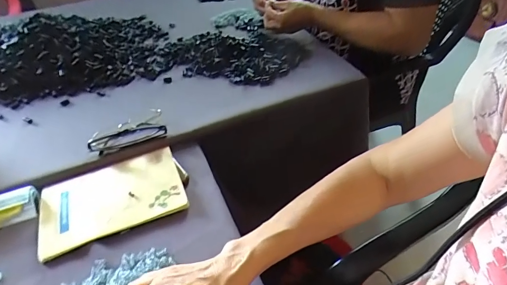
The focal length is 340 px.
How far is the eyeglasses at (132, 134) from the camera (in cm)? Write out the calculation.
Opposite edges: (87, 148), (165, 125)
Real span ~ 14.4 cm
Apparent span = sqrt((165 - 87)**2 + (148 - 125)**2) = 81 px
Distance from the camera = focal length * real span / apparent span = 340 * 14.4 / 81 = 60.4 cm
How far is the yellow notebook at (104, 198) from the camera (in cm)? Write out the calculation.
Opposite edges: (37, 233), (181, 178)
Real span ~ 23.6 cm
Apparent span = sqrt((181 - 37)**2 + (233 - 178)**2) = 154 px
Distance from the camera = focal length * real span / apparent span = 340 * 23.6 / 154 = 52.1 cm
